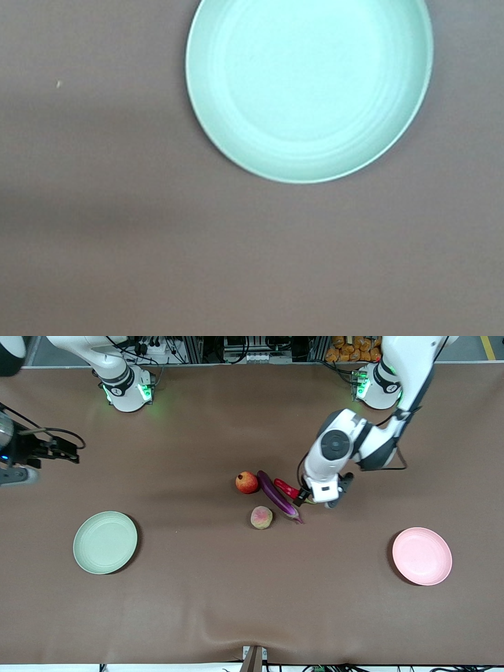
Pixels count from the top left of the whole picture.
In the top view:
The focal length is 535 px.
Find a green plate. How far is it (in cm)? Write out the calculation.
Location: (310, 55)
Opposite edges: (185, 56), (432, 56)
Size in pixels = 432 - 185 = 247 px
Real size ≈ 22.7 cm
Distance = focal length · real size / size in pixels = 535 · 22.7 / 247 = 49.2 cm
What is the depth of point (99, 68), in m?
0.525
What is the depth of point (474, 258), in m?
0.560
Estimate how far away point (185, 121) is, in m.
0.535
